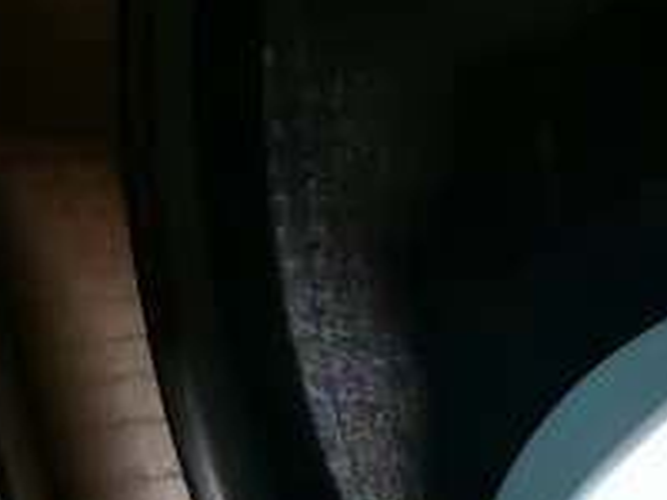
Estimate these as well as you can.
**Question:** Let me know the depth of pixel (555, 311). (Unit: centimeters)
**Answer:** 15.2 centimeters or so.

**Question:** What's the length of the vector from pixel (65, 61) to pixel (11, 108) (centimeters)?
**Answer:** Close to 0.9 centimeters.

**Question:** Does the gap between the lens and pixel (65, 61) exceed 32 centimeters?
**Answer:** Nope

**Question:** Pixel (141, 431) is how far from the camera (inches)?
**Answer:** Roughly 6.0 inches.

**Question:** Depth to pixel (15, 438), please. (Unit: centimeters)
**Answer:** Pixel (15, 438) sits about 15.0 centimeters away.

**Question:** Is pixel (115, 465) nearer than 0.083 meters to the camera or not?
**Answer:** Nope

